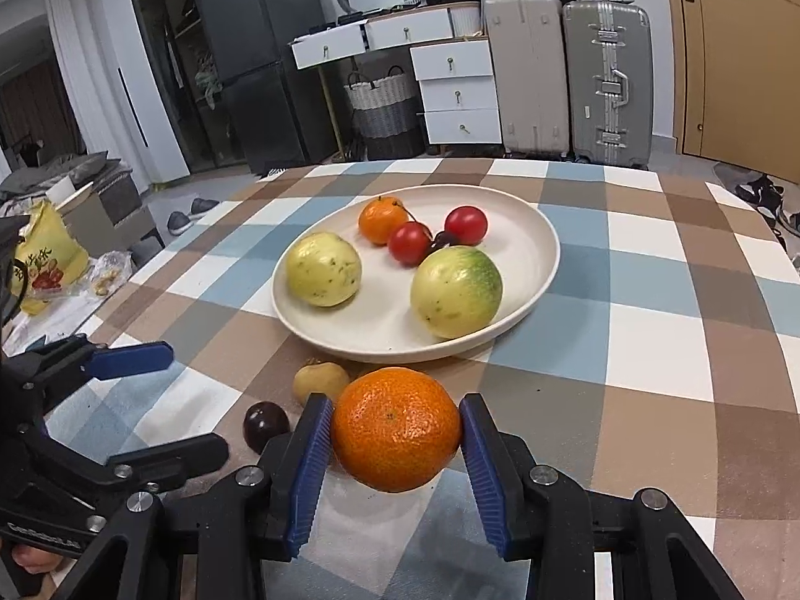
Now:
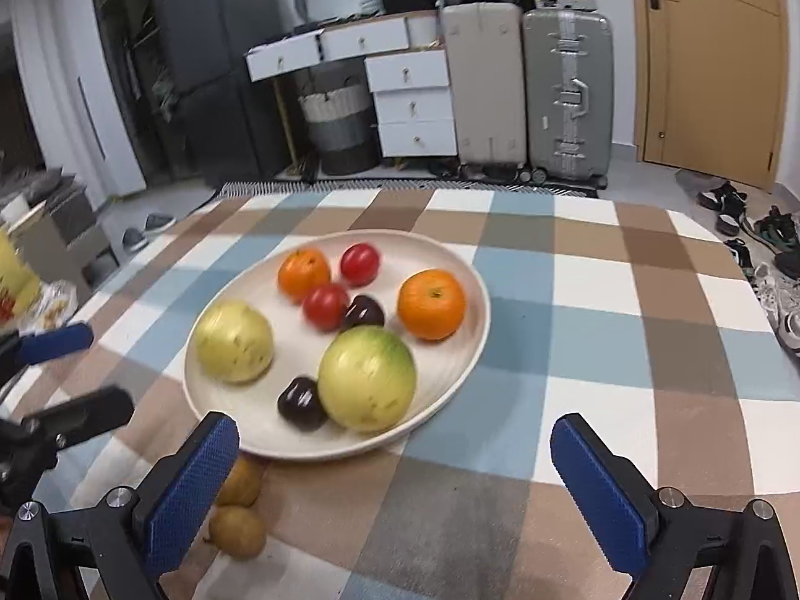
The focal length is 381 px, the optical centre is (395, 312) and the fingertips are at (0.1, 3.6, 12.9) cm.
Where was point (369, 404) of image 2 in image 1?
[464, 309]
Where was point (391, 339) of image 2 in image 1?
[481, 256]
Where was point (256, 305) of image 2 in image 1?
[344, 238]
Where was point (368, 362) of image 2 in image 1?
[463, 272]
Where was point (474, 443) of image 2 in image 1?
[551, 353]
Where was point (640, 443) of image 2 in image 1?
[695, 361]
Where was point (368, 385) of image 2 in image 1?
[463, 291]
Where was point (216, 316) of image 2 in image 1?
[309, 243]
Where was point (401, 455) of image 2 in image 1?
[486, 363]
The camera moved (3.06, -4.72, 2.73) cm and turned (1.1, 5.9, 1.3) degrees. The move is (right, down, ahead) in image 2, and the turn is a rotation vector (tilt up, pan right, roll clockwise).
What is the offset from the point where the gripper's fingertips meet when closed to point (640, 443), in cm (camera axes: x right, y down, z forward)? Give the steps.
Same point in image 1: (695, 361)
Lens distortion: too large to triangulate
Depth by eye ≈ 18.2 cm
Right of the camera ≈ 14.5 cm
Down from the camera ≈ 7.8 cm
Offset = (right, down, depth) − fingertips = (14.5, 7.8, 18.2) − (0.1, 3.6, 12.9) = (14.4, 4.2, 5.3) cm
Between the fingers? no
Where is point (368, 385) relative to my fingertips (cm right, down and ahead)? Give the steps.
Same point in image 1: (463, 291)
Lens distortion: small
With the camera's turn undone = (463, 291) rotated by (-1.1, -5.9, -1.3) degrees = (423, 297)
Shift in y = 297 − 385 = -88 px
Pixels from centre = 297 − 312 = -15 px
Depth = (focal length × move down − pixels from centre × move ahead) / shift = (381 × (-4.72) − (-15) × 2.73) / (-88) = (-1798.32 − (-40.95)) / (-88) = -1757.37 / (-88) = 20.0 cm
Right of the camera = (x − centre x) × depth / focal length = (368 − 395) × 20.0 / 381 = -1.4 cm
Down from the camera = (y − centre y) × depth / focal length = (385 − 312) × 20.0 / 381 = 3.8 cm
Offset = (right, down, depth) − fingertips = (-1.4, 3.8, 20.0) − (0.1, 3.6, 12.9) = (-1.5, 0.2, 7.1) cm
Between the fingers? no
